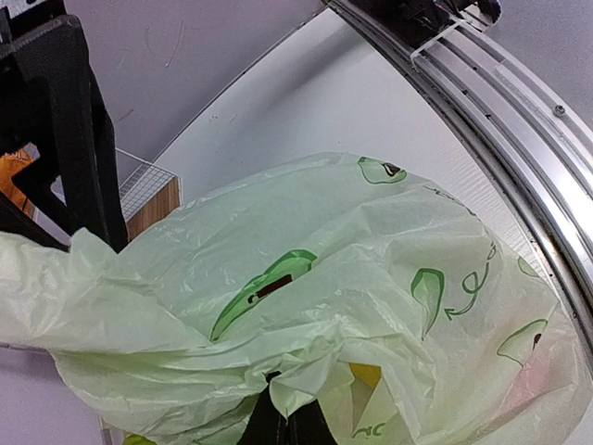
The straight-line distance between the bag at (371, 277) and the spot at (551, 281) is 20.0 centimeters.
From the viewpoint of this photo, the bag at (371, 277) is 12.4 centimeters away.
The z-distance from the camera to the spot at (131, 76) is 51.5 centimeters.
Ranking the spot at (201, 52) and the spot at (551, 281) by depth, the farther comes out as the spot at (201, 52).
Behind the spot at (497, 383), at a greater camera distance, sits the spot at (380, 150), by 16.1 centimeters.
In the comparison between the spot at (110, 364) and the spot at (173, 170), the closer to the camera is the spot at (110, 364).
